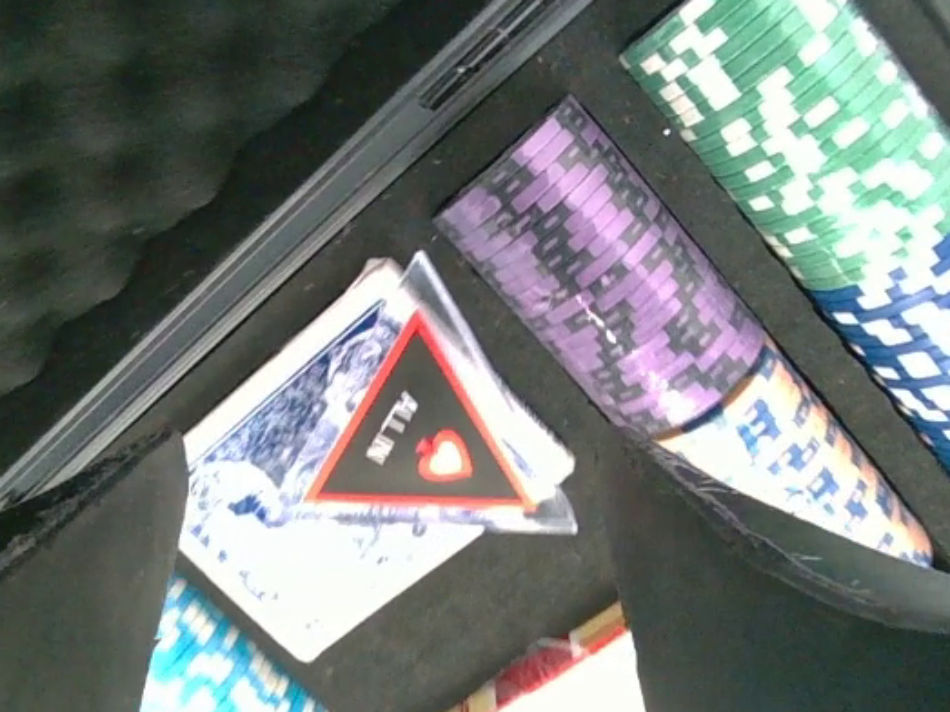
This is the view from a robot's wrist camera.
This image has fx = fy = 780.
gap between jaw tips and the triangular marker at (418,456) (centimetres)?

Approx. 3.6 centimetres.

